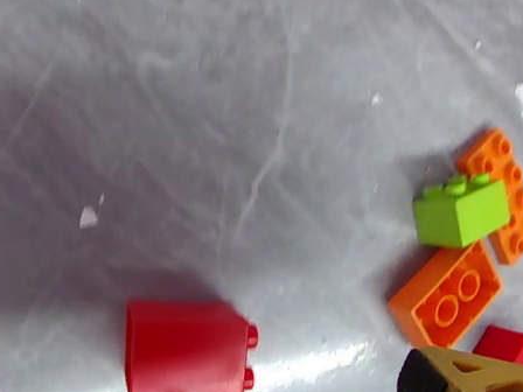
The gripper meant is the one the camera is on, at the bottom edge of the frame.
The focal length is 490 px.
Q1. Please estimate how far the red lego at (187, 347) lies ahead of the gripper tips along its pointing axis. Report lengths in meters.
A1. 0.043 m

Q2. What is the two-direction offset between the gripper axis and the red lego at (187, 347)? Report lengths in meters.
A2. 0.006 m left; 0.042 m down

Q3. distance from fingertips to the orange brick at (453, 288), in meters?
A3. 0.142 m

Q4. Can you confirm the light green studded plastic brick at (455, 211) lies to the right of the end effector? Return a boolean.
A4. true

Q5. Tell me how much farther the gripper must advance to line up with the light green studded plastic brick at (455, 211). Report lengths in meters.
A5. 0.083 m

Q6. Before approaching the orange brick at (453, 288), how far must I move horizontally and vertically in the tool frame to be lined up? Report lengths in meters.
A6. 0.108 m right; 0.056 m down

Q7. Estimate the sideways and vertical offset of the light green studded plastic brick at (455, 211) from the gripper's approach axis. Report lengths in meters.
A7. 0.101 m right; 0.020 m down

